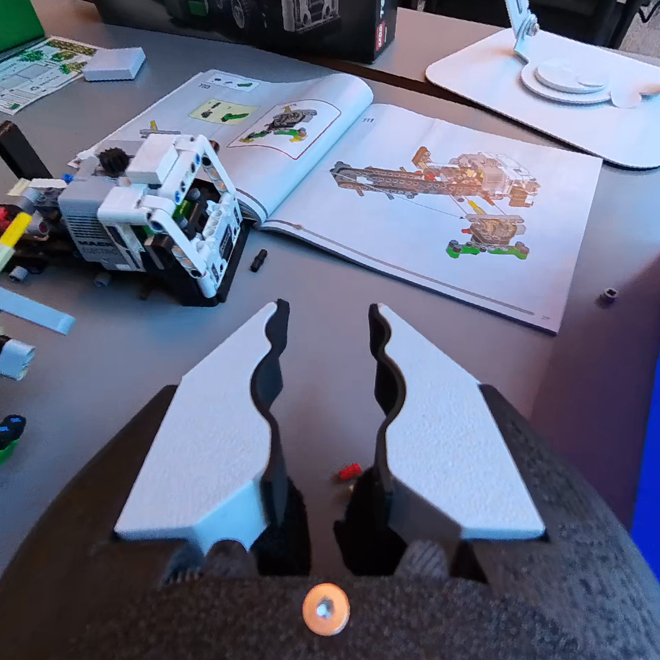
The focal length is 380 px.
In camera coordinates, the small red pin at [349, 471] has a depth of 17 cm.
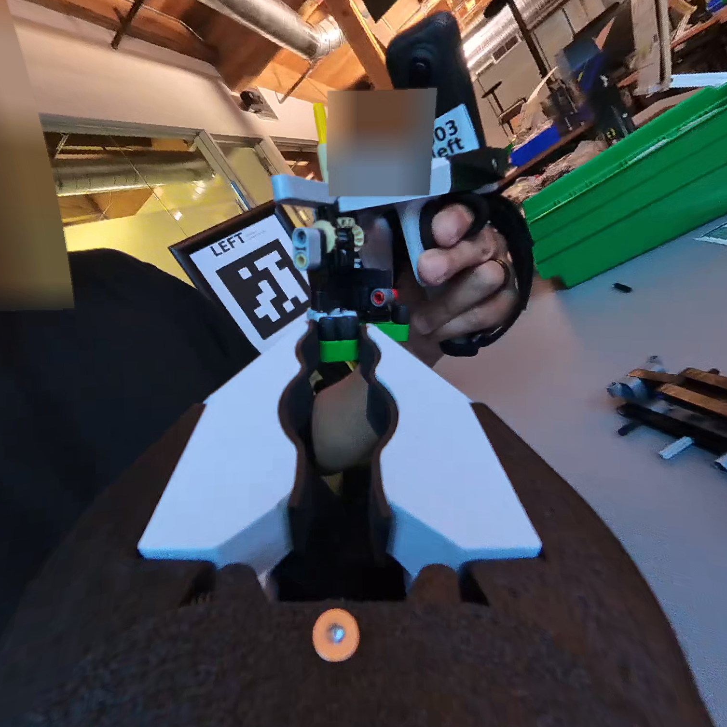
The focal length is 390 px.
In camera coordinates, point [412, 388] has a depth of 10 cm.
